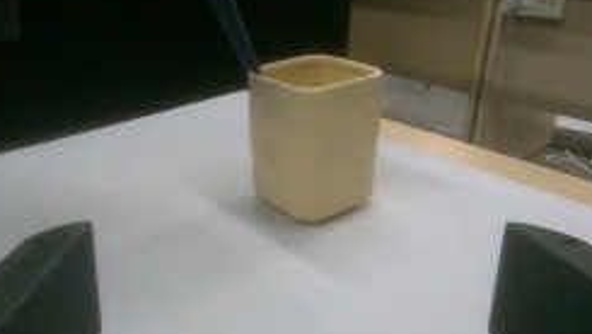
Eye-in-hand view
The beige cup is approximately 0.094 m in width.
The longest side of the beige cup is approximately 0.140 m.
